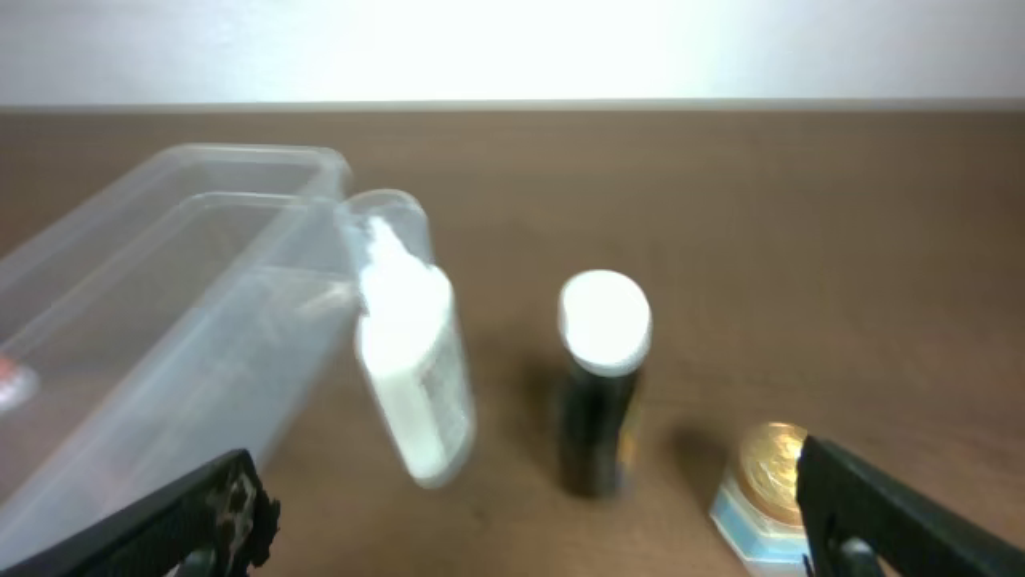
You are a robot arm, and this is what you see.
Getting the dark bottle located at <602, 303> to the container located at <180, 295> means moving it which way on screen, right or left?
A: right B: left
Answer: B
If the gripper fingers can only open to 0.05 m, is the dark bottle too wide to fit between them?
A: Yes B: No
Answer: B
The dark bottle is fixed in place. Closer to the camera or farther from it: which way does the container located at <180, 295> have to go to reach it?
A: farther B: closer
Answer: B
